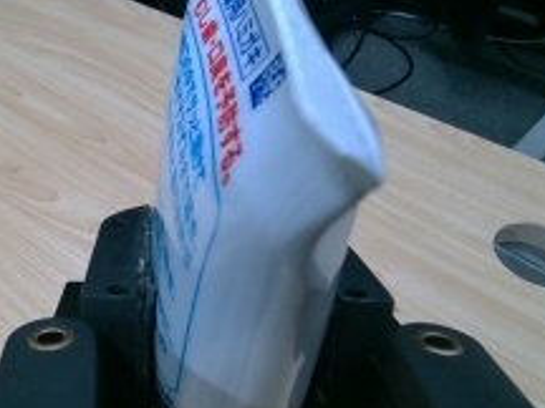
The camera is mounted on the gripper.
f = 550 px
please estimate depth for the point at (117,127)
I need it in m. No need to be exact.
0.40 m

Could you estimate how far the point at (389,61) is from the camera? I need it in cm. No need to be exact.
172 cm

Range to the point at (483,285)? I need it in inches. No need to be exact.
13 in

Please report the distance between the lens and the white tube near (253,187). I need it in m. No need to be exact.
0.06 m

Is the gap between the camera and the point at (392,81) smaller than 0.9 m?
No

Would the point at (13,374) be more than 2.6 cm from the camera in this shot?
Yes

